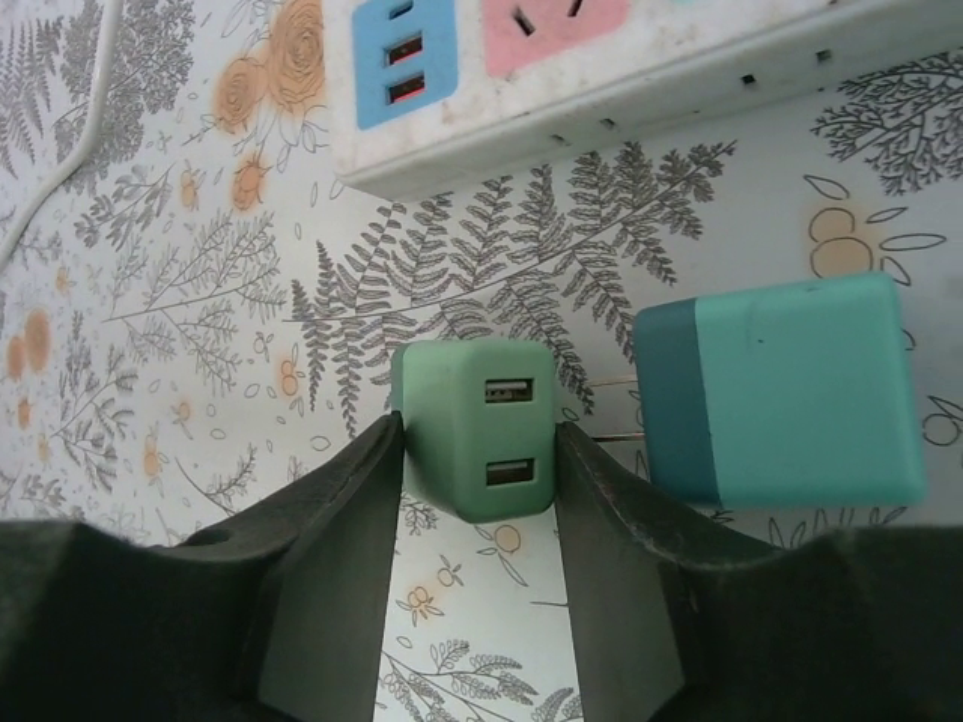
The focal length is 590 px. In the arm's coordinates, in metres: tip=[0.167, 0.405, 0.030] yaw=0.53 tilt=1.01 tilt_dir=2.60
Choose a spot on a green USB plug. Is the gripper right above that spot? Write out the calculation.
Green USB plug: pixel (489, 452)
Going straight down, the gripper lands at: (477, 434)
Offset right in the image ≈ 0.016 m
Offset up in the image ≈ 0.000 m
Image right, in the arm's axes = (cos(yaw), sin(yaw)) = (cos(0.53), sin(0.53)) = (0.863, 0.506)
Image up, in the arm's axes = (-sin(yaw), cos(yaw)) = (-0.506, 0.863)
Move = offset right × image right + offset up × image up = 0.016 × (0.863, 0.506) + 0.000 × (-0.506, 0.863) = (0.014, 0.008) m
New position = tip + move = (0.167, 0.405) + (0.014, 0.008) = (0.181, 0.413) m
Distance to move = √(0.014² + 0.008²) = 0.016 m
Lined up (within 0.02 m)? 0.016 < 0.02, so yes
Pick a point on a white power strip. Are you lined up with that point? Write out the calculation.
White power strip: pixel (602, 75)
Going straight down, the gripper lands at: (477, 434)
Offset right in the image ≈ 0.037 m
Offset up in the image ≈ 0.077 m
Image right, in the arm's axes = (cos(yaw), sin(yaw)) = (cos(0.53), sin(0.53)) = (0.863, 0.506)
Image up, in the arm's axes = (-sin(yaw), cos(yaw)) = (-0.506, 0.863)
Move = offset right × image right + offset up × image up = 0.037 × (0.863, 0.506) + 0.077 × (-0.506, 0.863) = (-0.007, 0.085) m
New position = tip + move = (0.167, 0.405) + (-0.007, 0.085) = (0.160, 0.490) m
Distance to move = √((-0.007)² + 0.085²) = 0.085 m
Lined up (within 0.02 m)? 0.085 ≥ 0.02, so no
